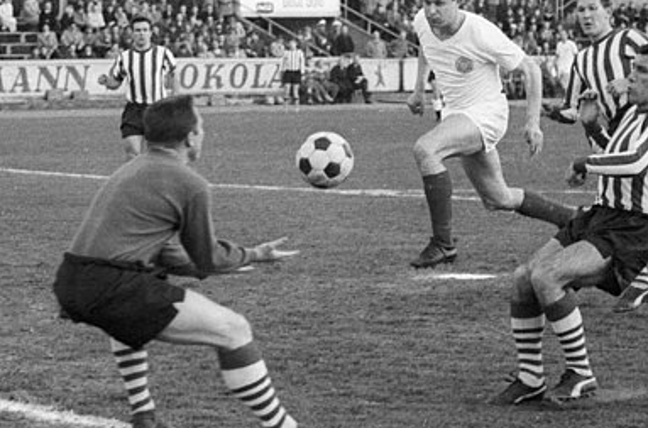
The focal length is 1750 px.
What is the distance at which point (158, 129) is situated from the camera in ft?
21.9

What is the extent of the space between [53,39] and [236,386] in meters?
35.5

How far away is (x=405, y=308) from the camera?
34.8 ft

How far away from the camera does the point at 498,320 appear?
10083 millimetres

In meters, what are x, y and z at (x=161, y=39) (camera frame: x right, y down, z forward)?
(-4.01, -4.30, 43.08)

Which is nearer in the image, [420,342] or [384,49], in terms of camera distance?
[420,342]

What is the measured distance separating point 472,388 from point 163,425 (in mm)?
1721

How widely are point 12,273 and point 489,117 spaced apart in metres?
3.60

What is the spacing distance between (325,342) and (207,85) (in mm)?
34281

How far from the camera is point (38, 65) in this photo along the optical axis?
41.1 meters

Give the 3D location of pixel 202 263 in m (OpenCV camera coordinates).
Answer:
(-0.46, 0.19, 6.62)

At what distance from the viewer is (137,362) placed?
23.2 feet

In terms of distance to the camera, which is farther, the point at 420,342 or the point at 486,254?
the point at 486,254

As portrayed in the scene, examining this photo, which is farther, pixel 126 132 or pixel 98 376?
pixel 126 132

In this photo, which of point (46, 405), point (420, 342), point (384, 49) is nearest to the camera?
point (46, 405)

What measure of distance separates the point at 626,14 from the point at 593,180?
112 ft

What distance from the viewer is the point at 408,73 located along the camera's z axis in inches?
1891

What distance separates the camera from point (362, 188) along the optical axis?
19.0 metres

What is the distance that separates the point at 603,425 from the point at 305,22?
44.2 m

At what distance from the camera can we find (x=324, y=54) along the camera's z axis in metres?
48.1

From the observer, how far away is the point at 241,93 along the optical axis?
145 ft

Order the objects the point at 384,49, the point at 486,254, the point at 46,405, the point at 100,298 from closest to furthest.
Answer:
the point at 100,298 → the point at 46,405 → the point at 486,254 → the point at 384,49

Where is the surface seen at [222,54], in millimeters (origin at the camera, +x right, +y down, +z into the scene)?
(-2593, -4062, 44644)
